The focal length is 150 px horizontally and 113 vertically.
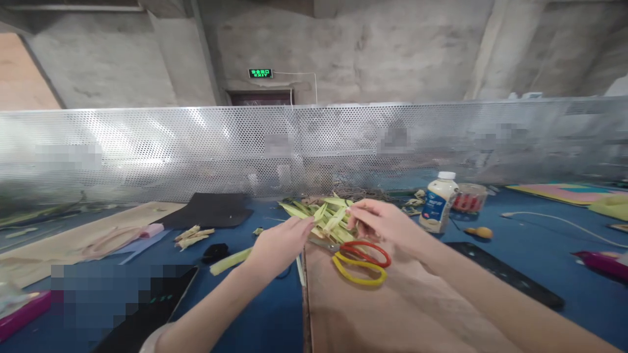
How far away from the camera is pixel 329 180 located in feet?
2.372

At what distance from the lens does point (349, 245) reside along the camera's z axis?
36.6 centimetres

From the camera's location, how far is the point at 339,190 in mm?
650

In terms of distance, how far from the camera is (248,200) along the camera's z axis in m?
0.650

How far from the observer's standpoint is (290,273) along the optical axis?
305mm

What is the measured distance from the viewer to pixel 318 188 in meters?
0.721

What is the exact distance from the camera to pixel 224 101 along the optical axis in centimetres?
218.5

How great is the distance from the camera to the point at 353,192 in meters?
0.623

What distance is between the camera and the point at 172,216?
21.11 inches
